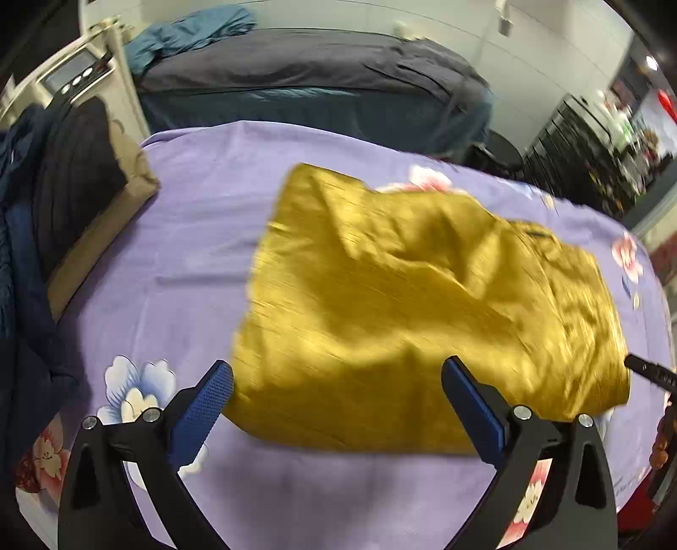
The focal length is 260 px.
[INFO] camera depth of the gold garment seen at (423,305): 0.177 m
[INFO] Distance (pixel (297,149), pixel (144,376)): 0.362 m
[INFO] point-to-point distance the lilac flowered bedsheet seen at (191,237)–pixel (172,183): 0.120 m
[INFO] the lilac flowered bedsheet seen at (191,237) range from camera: 0.271 m
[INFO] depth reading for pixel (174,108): 0.801 m
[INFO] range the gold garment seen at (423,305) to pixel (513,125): 1.598 m
